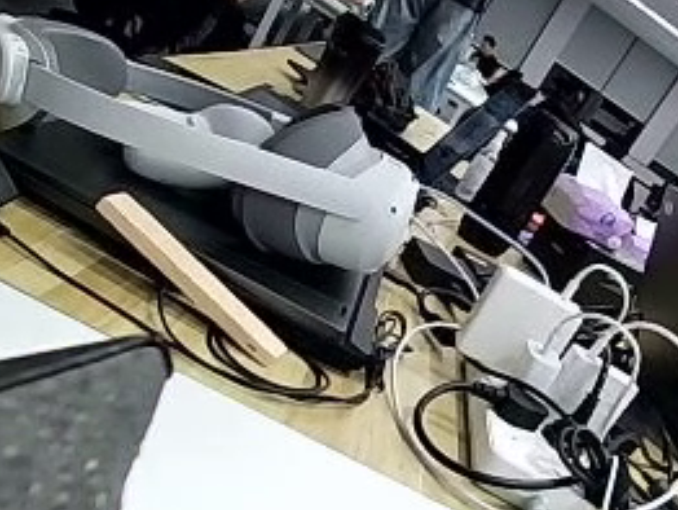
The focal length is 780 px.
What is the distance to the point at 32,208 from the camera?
53.6 cm

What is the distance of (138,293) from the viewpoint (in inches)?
19.68

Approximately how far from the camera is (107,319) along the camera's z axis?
1.514ft

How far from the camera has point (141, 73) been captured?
0.724 m

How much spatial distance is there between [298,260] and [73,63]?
212mm

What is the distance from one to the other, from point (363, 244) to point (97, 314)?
0.175 m

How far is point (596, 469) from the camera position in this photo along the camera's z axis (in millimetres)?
510

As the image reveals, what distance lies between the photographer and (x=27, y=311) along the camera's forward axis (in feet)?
1.392

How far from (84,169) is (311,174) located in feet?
0.466

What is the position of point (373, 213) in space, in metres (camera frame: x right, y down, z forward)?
(0.025, -0.028, 0.549)

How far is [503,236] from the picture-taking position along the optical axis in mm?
1095

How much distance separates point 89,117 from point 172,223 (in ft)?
0.288

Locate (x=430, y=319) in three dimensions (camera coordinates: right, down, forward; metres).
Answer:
(0.081, 0.057, 0.709)

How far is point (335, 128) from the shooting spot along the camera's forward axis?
23.31 inches

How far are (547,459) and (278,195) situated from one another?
0.257m

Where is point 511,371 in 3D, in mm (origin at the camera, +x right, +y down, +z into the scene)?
(130, 89, 590)

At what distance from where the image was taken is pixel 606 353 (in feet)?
1.854
